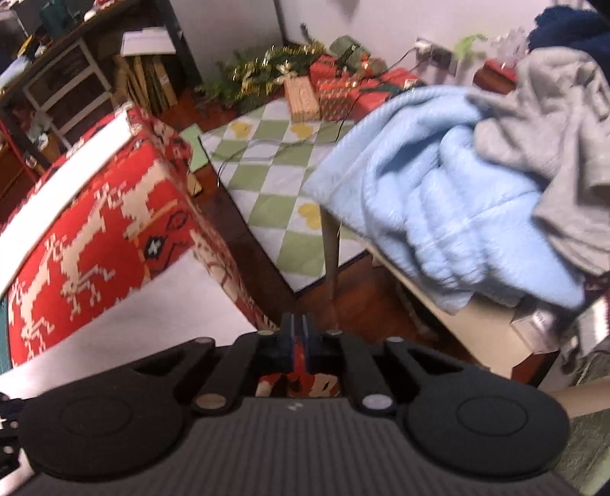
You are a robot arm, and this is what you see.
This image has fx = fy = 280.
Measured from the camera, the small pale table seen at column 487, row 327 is 20.4 centimetres away.
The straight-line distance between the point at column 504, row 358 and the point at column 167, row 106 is 164.4 centimetres.
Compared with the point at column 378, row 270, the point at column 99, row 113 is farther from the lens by 51.4 centimetres.
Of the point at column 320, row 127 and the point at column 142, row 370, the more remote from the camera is the point at column 320, row 127.
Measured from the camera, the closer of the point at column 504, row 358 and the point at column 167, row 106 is the point at column 504, row 358.
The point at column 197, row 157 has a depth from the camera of 104.9 centimetres.
